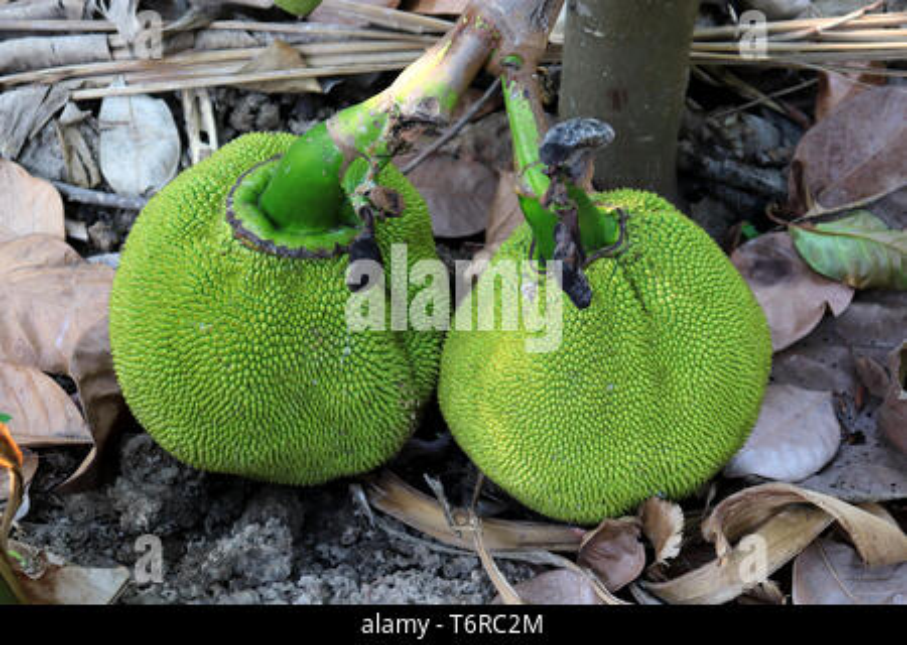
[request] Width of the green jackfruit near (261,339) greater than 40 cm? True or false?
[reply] False
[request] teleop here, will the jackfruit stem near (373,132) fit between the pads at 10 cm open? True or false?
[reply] True
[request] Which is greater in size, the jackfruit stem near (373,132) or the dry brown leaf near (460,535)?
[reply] The jackfruit stem
